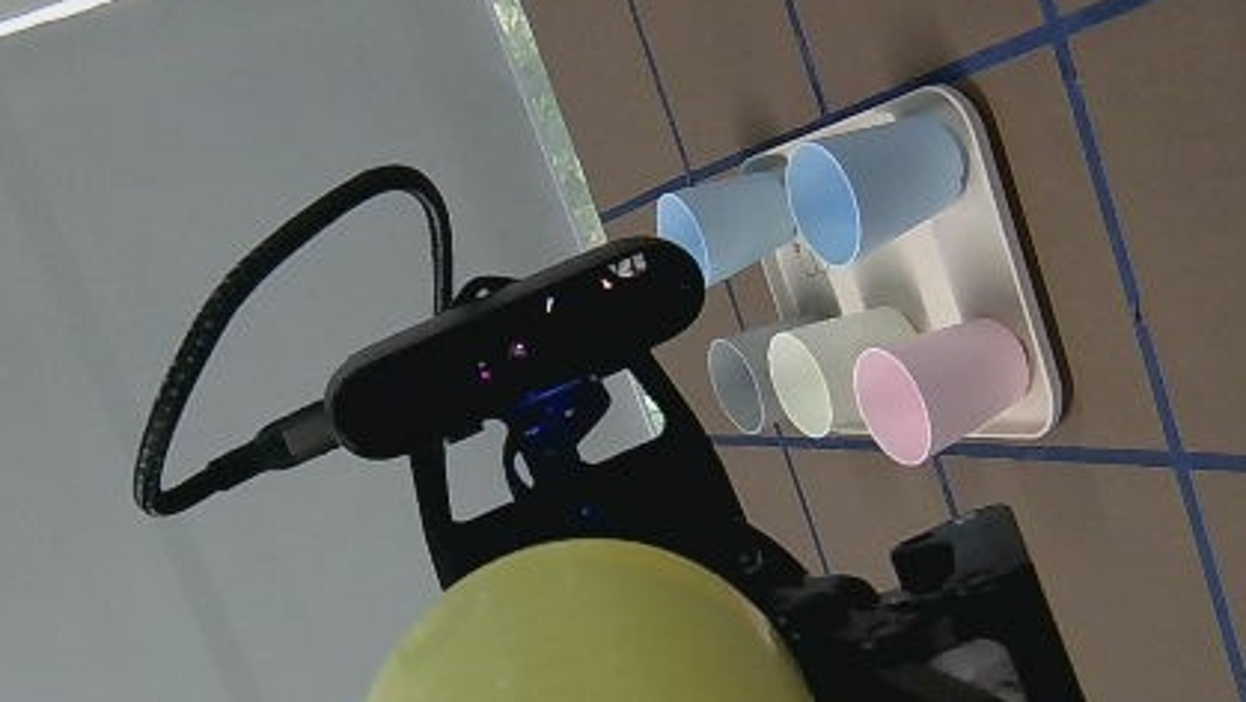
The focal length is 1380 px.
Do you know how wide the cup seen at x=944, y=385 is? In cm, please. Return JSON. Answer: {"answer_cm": 6.4}
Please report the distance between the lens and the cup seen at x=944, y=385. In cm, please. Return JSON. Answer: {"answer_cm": 81.4}
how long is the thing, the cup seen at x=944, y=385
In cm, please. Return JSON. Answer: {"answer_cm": 10.1}
